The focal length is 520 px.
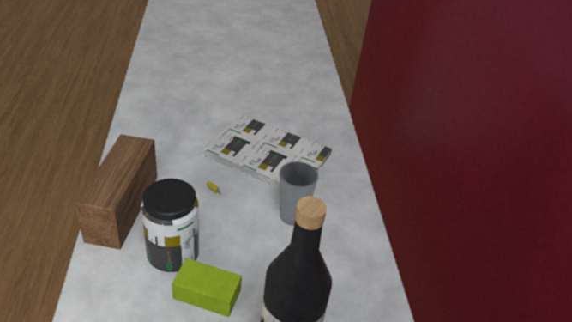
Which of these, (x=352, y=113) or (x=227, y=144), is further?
(x=352, y=113)

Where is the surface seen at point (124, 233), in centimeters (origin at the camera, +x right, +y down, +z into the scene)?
(-26.3, 11.9, 83.5)

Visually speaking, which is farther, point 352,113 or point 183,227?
point 352,113

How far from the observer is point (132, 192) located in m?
0.839

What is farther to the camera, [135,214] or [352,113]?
[352,113]

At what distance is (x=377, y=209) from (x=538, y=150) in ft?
1.022

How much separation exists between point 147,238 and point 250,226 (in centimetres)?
19.5

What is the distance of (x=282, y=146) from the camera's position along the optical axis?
1.053 metres

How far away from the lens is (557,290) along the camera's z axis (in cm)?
91.5

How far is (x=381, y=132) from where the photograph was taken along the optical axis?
1.904 m

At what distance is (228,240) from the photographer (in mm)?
868

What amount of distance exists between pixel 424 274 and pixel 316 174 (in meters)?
0.764

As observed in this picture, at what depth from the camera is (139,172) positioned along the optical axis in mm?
856

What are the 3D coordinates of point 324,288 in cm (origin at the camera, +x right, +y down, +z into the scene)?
(4.2, 14.0, 57.3)

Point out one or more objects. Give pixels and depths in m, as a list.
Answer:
- block [117, 191]: 0.799 m
- box [207, 287]: 0.748 m
- bottle [296, 291]: 0.559 m
- cup [293, 193]: 0.850 m

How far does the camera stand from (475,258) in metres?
1.200

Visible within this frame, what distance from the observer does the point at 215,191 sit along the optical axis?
945mm

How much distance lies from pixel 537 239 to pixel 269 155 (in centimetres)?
51.5
